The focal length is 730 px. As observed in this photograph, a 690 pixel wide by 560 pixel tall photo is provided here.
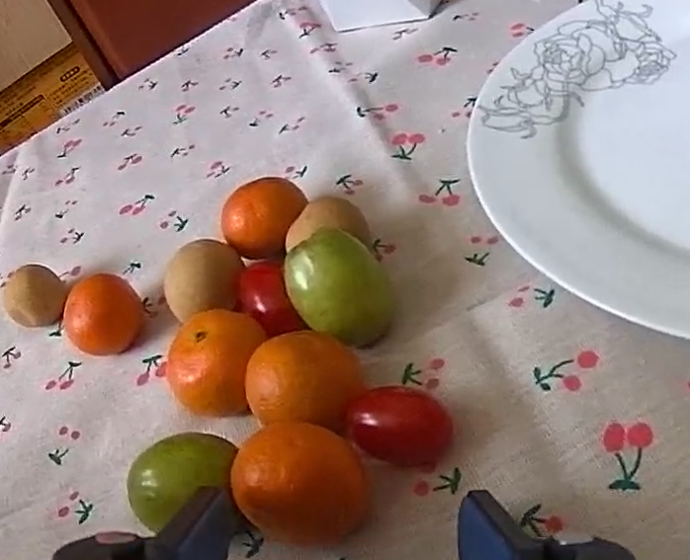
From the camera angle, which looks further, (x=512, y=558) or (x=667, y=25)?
(x=667, y=25)

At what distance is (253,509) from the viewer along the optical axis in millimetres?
168

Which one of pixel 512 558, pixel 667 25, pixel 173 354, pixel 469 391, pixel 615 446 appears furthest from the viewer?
pixel 667 25

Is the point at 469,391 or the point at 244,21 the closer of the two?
the point at 469,391

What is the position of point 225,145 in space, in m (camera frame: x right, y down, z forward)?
(-0.056, -0.064, 0.340)

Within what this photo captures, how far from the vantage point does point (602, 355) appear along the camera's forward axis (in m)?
0.19

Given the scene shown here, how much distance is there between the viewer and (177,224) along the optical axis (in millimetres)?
303

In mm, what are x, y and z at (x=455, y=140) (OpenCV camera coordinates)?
(42, -54, 278)

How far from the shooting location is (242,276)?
0.24 metres

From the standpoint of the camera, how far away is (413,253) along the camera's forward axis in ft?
0.80

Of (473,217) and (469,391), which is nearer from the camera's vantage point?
(469,391)

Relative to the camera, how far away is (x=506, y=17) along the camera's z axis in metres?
0.34

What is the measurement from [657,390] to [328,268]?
9.5 cm

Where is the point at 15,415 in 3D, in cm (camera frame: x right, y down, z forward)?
(-12.4, 5.0, 25.4)

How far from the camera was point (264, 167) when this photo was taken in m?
0.31

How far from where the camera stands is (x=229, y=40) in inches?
16.77

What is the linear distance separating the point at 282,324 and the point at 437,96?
0.442 ft

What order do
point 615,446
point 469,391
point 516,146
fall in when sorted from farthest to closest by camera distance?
point 516,146
point 469,391
point 615,446

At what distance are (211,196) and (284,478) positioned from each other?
170 mm

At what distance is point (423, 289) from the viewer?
229mm

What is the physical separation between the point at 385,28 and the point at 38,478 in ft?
0.91

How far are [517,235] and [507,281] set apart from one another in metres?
0.02

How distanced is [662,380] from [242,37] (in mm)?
334
